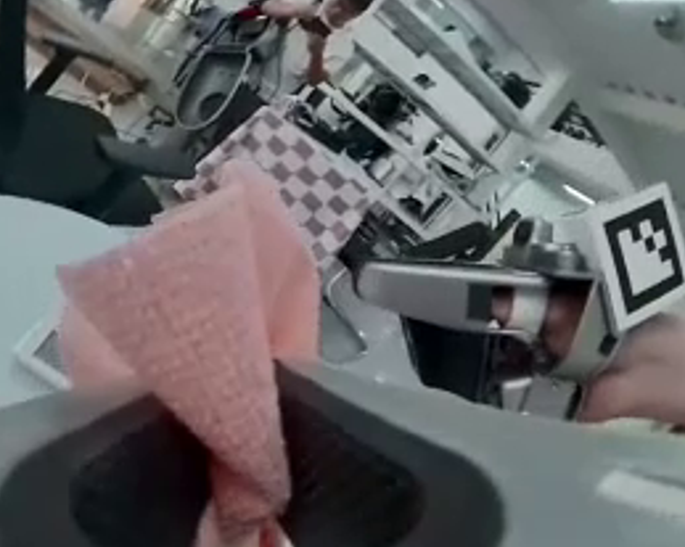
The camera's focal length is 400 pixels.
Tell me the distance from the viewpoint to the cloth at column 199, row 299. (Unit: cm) about 8.4 centimetres
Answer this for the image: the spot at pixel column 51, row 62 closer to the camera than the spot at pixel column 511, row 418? nope
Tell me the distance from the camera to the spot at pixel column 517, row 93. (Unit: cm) about 341.2 centimetres
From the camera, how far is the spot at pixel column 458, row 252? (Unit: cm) about 186.6 centimetres
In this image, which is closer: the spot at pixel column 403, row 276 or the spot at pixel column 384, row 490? the spot at pixel column 384, row 490
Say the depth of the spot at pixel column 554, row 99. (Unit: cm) about 367.3 centimetres
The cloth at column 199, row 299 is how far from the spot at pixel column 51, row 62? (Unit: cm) about 120.4 centimetres
